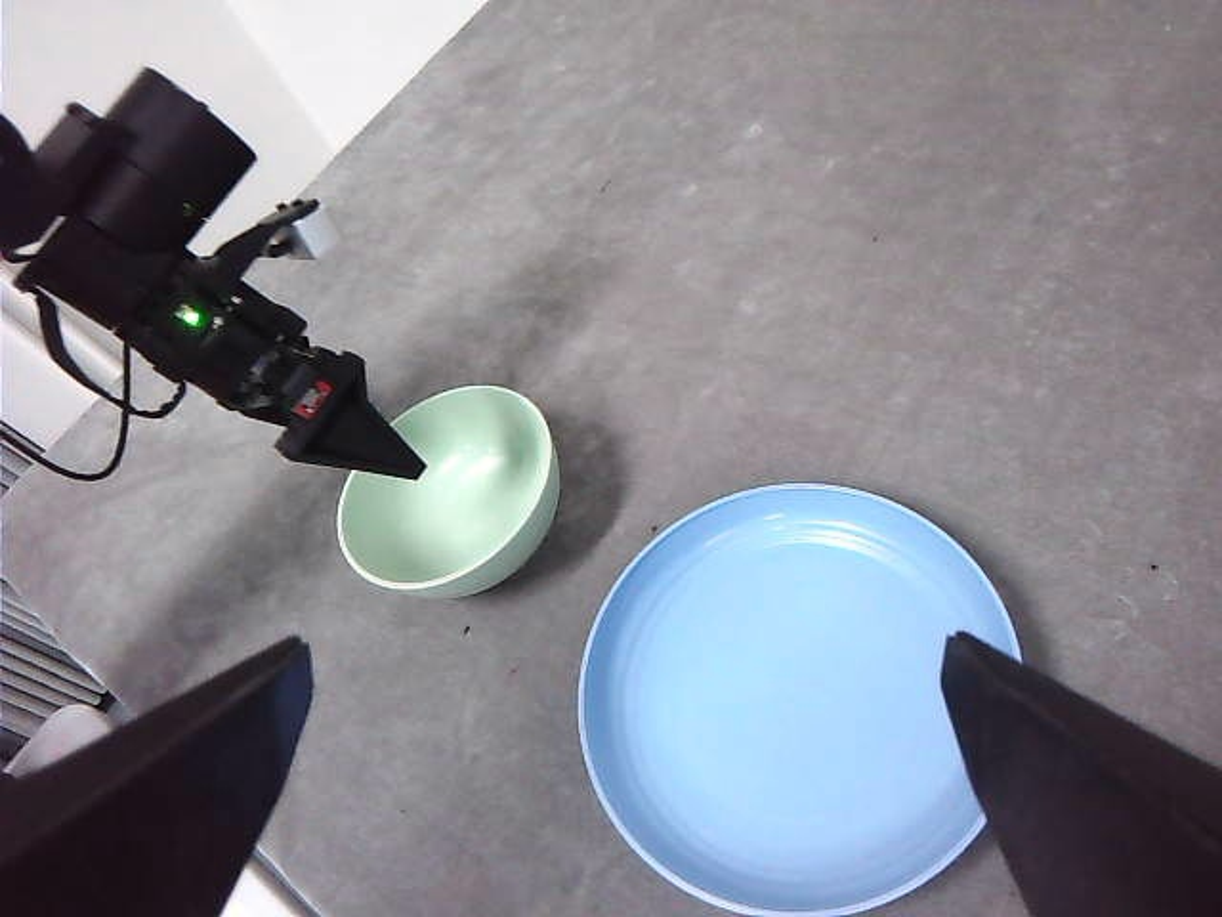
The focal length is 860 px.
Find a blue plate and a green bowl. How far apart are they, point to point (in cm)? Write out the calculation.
Blue plate: pixel (770, 746), depth ≈ 39.1 cm
Green bowl: pixel (447, 533), depth ≈ 52.3 cm
Difference in the image plane ≈ 19.3 cm
Depth difference = 52.3 - 39.1 = 13.2 cm
Total distance = sqrt(difference in the image plane^2 + depth difference^2) = sqrt(19.3^2 + 13.2^2) = 23.4 cm
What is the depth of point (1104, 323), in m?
0.462
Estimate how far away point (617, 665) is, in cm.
42.8
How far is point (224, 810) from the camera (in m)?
0.101
